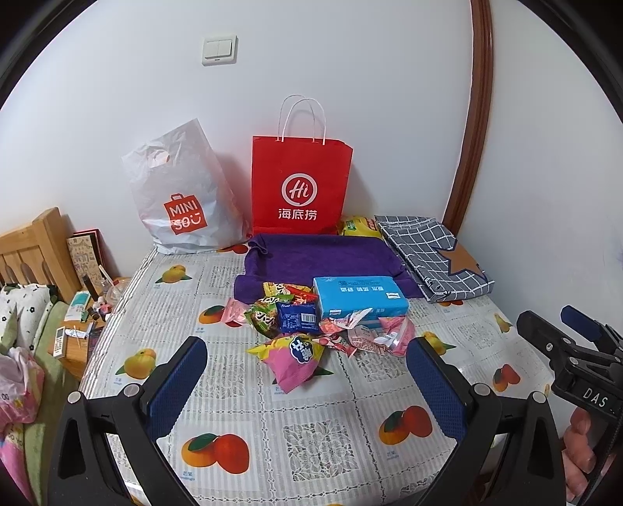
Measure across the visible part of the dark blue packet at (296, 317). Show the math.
Physical size ≈ 5.7 cm
Opposite edges: (277, 317), (316, 318)
Apparent size = √((316 − 277)² + (318 − 317)²) = 39 px
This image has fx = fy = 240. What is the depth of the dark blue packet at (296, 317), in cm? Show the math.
Distance from the camera = focal length × physical size ÷ apparent size = 240 × 5.7 ÷ 39 = 35.1 cm
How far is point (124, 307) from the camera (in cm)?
37.2
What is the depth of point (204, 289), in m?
0.447
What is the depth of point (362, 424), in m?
0.256
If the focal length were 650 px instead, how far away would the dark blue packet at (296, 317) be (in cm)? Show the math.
Distance from the camera = focal length × physical size ÷ apparent size = 650 × 5.7 ÷ 39 = 95.0 cm
